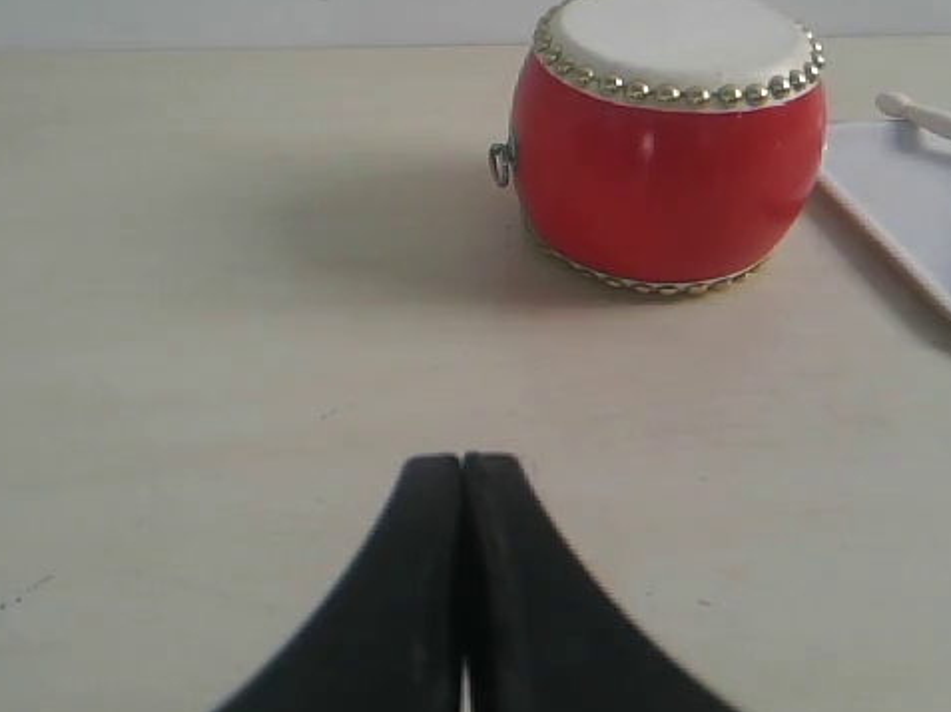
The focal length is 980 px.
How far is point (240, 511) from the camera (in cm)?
33.5
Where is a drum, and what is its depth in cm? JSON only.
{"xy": [660, 154], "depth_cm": 38.7}
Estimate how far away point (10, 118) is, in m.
0.571
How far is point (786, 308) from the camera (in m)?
0.432
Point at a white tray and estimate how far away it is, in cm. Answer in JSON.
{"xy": [944, 208], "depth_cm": 49.8}
